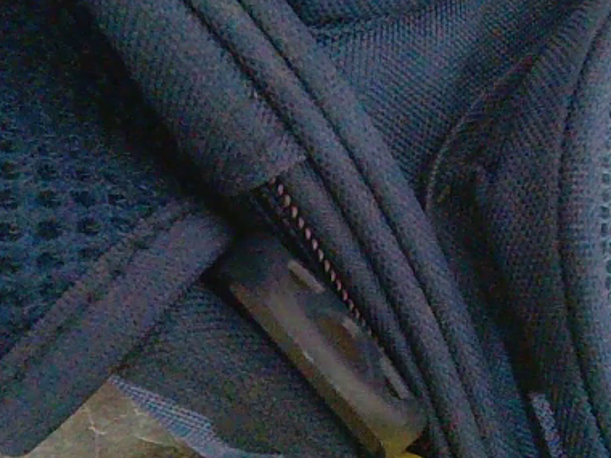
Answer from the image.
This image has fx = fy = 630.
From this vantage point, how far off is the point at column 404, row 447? The point at column 404, row 447 sits about 8.0 centimetres away.
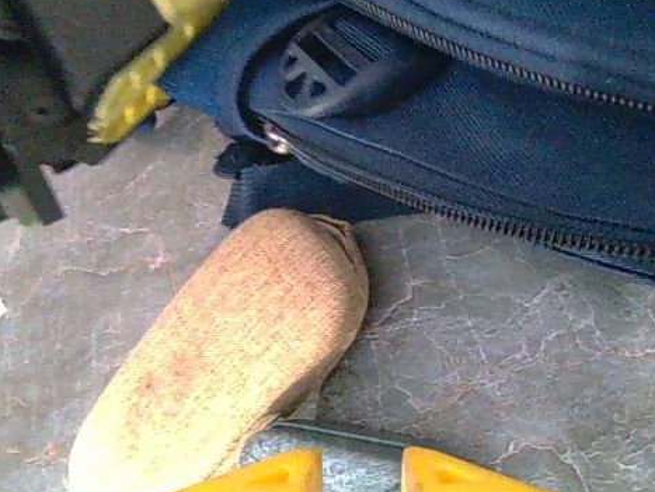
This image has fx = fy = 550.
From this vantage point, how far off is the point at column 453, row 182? The point at column 453, row 182 sits about 11.0 centimetres away.
